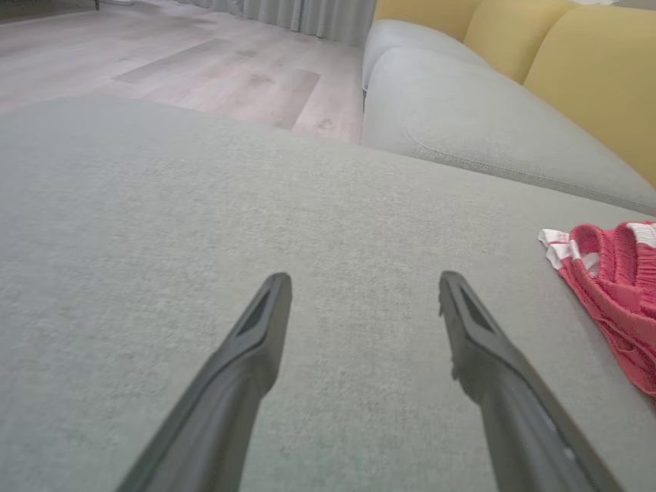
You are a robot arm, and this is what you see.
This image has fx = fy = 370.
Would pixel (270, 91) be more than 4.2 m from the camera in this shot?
No.
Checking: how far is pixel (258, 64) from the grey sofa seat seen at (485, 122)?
1.74 m.
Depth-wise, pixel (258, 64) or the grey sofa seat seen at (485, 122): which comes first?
The grey sofa seat seen at (485, 122).
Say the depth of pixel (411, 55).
1.24 m.
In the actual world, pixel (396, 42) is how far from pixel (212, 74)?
0.86 m.
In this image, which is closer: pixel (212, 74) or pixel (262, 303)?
Pixel (262, 303).
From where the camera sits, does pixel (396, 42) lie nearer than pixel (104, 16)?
Yes.
